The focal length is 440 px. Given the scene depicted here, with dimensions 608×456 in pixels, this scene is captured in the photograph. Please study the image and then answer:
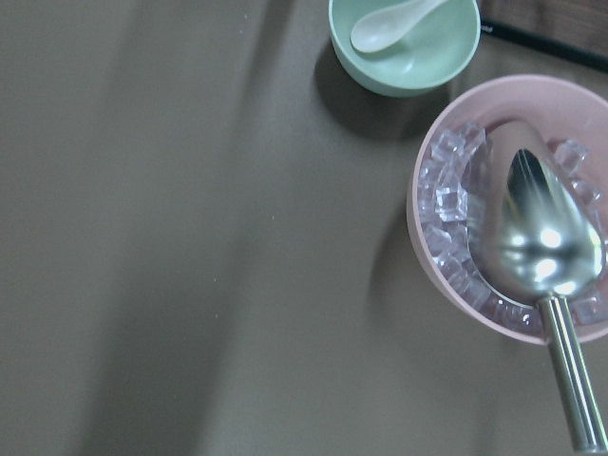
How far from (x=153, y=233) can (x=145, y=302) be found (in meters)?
0.060

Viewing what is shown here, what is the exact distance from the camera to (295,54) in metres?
0.427

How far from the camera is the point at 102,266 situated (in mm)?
377

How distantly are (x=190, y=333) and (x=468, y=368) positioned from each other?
245 millimetres

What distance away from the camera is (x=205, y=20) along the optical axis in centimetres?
42.5

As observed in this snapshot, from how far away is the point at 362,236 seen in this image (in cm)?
40.2

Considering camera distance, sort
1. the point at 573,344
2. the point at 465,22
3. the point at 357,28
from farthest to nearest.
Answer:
the point at 357,28 > the point at 465,22 > the point at 573,344

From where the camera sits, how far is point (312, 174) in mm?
408

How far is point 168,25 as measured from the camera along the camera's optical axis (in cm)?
42.0

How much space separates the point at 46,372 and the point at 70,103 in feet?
0.773

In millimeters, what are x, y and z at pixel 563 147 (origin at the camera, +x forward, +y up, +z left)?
(368, 66, -217)

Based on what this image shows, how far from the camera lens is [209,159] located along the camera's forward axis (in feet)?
1.317

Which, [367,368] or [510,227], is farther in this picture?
[367,368]

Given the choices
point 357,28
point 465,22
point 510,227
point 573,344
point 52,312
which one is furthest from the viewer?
point 357,28

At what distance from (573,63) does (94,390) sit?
0.550 metres

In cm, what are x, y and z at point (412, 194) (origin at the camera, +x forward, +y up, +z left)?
(32.0, 2.4, -7.8)

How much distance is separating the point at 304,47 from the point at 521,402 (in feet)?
1.262

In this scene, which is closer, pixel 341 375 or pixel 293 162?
pixel 341 375

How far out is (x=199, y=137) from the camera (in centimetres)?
40.4

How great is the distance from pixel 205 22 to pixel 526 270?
0.359 metres

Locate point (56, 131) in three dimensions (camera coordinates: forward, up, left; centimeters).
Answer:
(39.3, 8.5, 22.3)

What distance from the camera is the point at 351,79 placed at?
42.8cm

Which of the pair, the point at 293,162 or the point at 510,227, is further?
the point at 293,162
